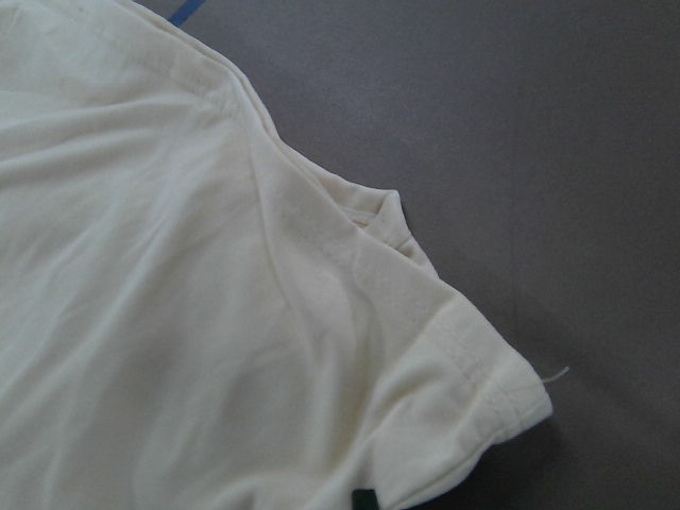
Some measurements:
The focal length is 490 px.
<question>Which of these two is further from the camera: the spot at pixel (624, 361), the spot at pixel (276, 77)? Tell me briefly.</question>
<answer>The spot at pixel (276, 77), by depth.</answer>
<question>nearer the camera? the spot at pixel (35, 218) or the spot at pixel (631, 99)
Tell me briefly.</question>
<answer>the spot at pixel (631, 99)</answer>
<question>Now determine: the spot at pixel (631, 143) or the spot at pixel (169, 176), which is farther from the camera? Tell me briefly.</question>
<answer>The spot at pixel (169, 176), I'd say.</answer>
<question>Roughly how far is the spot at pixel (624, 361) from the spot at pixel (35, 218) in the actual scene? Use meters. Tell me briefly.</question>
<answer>Straight line: 0.267 m.</answer>
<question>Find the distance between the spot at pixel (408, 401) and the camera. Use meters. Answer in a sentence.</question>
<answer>I'd say 0.170 m.</answer>
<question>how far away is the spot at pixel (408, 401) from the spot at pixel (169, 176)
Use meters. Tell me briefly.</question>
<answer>Best guess: 0.153 m.</answer>
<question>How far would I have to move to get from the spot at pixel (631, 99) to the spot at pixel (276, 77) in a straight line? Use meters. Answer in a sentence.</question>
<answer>They're about 0.156 m apart.</answer>
